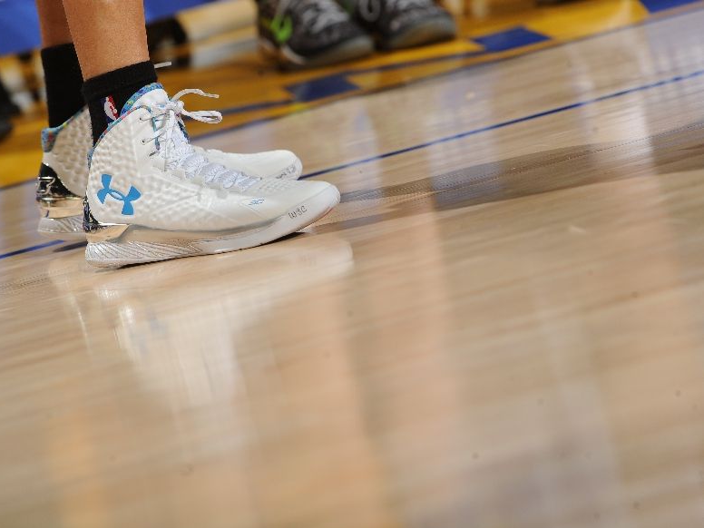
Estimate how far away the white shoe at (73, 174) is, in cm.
456.1
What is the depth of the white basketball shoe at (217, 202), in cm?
434.5
